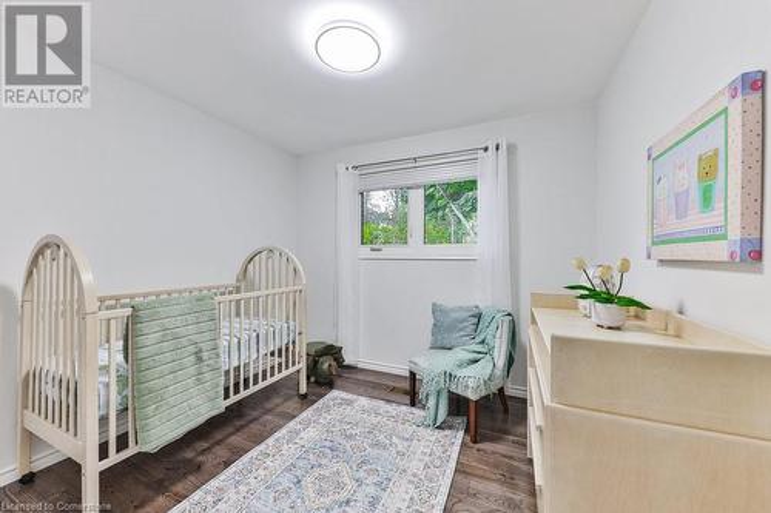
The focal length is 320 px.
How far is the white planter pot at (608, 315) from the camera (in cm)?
110.1
